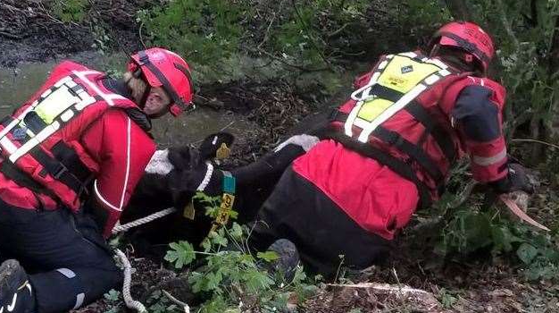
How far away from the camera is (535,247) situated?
4132 millimetres

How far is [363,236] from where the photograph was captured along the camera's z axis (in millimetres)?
4174

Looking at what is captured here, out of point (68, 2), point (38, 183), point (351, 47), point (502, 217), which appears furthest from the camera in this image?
point (351, 47)

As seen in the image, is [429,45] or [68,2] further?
[68,2]

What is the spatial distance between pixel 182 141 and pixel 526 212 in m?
2.67

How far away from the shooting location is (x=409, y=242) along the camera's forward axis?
4.58m

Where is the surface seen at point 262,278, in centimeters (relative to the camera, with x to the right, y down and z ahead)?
(-7, 50, 296)

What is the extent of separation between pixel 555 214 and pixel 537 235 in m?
1.07

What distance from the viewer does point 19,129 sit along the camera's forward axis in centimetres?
381

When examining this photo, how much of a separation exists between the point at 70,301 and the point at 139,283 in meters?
0.58

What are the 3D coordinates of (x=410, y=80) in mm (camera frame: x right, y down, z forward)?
(749, -435, 4199)

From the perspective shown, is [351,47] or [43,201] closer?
[43,201]

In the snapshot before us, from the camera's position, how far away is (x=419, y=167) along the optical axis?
4.25 metres

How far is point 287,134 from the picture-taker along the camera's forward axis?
6115mm

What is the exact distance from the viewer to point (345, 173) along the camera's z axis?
4122mm

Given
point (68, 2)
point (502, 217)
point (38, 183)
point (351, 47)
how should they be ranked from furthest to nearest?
point (351, 47) → point (68, 2) → point (502, 217) → point (38, 183)

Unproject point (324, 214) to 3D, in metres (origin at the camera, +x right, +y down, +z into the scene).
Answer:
(0.25, 0.33, 4.13)

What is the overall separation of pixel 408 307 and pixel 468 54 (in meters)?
1.68

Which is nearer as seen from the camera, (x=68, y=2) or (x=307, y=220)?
(x=307, y=220)

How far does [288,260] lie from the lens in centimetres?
397

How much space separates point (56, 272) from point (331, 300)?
1570mm

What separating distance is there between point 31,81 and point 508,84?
149 inches

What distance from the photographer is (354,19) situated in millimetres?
8098
